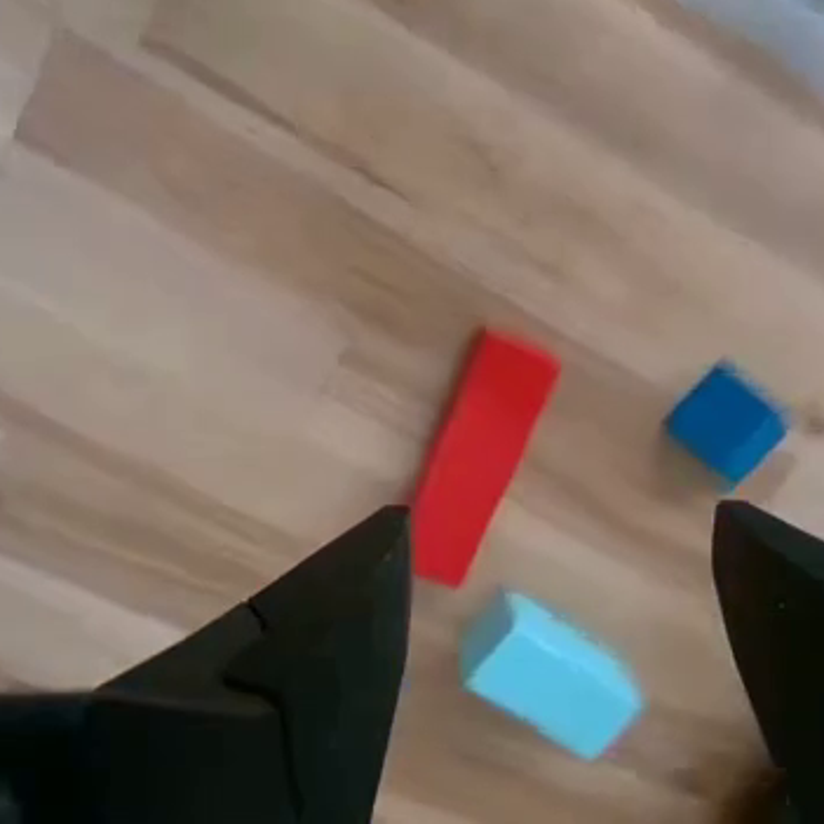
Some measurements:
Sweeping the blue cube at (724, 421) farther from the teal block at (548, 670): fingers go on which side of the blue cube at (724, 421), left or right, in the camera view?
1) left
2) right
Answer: 1) left
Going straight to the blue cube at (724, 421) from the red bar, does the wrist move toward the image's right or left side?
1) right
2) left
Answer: 1) right
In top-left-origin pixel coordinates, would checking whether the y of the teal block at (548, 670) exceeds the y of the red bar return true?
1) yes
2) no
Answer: 1) yes
